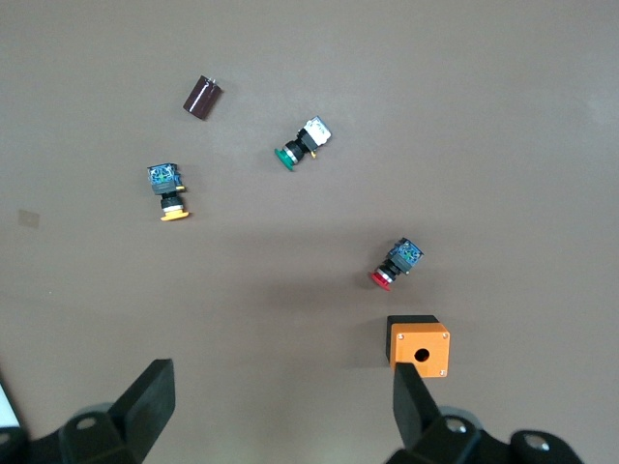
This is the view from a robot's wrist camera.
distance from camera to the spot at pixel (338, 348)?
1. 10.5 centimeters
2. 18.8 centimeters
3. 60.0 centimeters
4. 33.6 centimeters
3.
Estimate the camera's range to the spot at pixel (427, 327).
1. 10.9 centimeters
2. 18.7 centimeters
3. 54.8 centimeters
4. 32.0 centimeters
3.
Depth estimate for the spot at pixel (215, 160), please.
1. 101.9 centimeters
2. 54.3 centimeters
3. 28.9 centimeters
2.
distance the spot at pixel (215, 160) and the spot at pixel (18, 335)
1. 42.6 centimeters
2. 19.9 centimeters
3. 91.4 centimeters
1.
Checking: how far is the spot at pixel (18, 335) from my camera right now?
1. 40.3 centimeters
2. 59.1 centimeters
2.
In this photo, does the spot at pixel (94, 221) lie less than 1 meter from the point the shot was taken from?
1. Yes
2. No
1.
